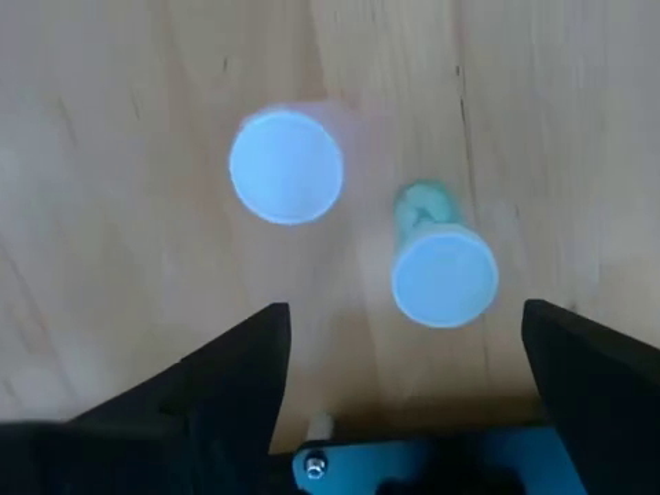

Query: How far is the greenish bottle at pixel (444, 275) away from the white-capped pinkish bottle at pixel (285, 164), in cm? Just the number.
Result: 4.6
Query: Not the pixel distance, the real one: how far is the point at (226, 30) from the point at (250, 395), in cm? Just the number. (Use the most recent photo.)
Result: 12.5
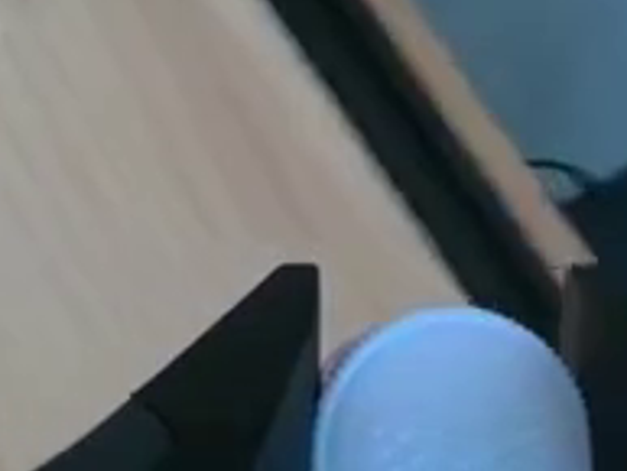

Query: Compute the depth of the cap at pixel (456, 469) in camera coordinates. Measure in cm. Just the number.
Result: 9.1
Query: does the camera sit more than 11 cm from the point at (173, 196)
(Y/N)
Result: Y
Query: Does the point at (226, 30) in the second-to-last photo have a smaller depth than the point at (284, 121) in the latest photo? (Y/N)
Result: Y
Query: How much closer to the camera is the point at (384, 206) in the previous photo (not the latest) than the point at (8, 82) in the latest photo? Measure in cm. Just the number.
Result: 3.1
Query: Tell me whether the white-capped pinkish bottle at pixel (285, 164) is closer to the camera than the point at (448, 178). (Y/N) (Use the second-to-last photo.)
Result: Y
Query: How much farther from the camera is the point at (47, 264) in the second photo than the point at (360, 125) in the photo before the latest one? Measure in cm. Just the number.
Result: 3.5
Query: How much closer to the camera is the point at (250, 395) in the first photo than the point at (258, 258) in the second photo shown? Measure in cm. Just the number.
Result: 12.0
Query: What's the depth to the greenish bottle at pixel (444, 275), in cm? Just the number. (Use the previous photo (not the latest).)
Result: 10.5
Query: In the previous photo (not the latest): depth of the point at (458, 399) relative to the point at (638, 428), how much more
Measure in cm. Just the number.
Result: 13.2
